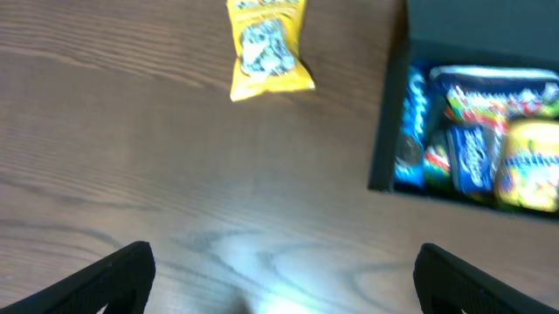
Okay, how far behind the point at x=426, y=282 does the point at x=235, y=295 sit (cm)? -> 29.4 cm
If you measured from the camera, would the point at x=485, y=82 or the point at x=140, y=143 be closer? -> the point at x=485, y=82
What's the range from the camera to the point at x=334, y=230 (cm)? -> 38.2 cm
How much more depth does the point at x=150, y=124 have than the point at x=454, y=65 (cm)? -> 5.7 cm
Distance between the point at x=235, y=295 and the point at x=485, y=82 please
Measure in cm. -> 40.9 cm
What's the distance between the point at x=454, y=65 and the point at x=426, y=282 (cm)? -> 34.4 cm
